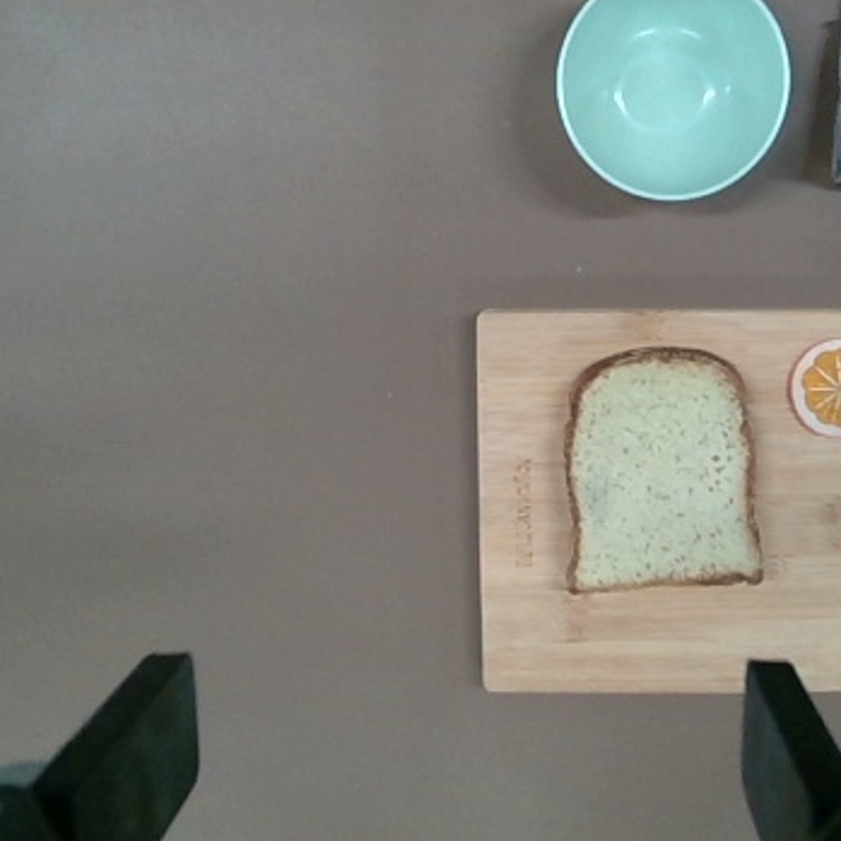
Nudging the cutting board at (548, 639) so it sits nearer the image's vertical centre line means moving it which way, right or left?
left
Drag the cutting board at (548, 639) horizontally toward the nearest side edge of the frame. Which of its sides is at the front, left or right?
right
